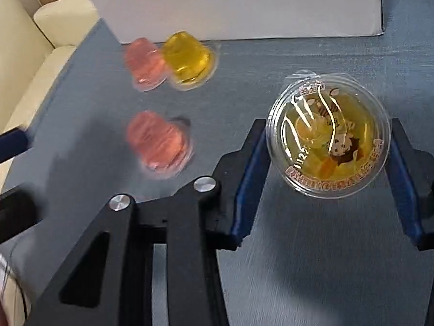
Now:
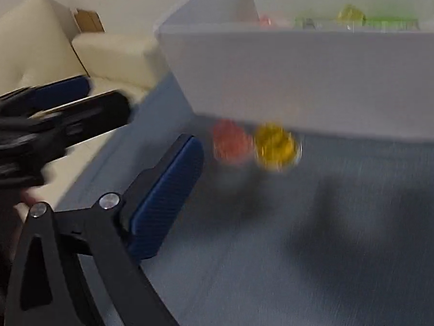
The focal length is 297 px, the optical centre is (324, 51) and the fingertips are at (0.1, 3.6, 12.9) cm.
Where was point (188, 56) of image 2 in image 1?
out of view
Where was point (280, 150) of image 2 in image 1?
[192, 62]
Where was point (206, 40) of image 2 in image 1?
out of view
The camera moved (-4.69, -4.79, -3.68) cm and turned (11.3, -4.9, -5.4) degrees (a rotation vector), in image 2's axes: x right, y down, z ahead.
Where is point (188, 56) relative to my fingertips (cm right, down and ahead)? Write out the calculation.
In image 1: out of view, so can't triangulate
Estimated depth ≈ 27.2 cm
Right of the camera ≈ -13.4 cm
Down from the camera ≈ 0.5 cm
From the fingertips = (right, down, depth) - fingertips = (-13.4, 0.5, 27.2) - (0.1, 3.6, 12.9) = (-13.5, -3.1, 14.3) cm
Between the fingers? no
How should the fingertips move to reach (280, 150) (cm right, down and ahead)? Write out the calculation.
In image 1: (192, 62)
Lens distortion: too large to triangulate
Estimated depth ≈ 25.6 cm
Right of the camera ≈ -3.9 cm
Down from the camera ≈ 9.0 cm
From the fingertips = (right, down, depth) - fingertips = (-3.9, 9.0, 25.6) - (0.1, 3.6, 12.9) = (-4.0, 5.4, 12.7) cm
Between the fingers? no
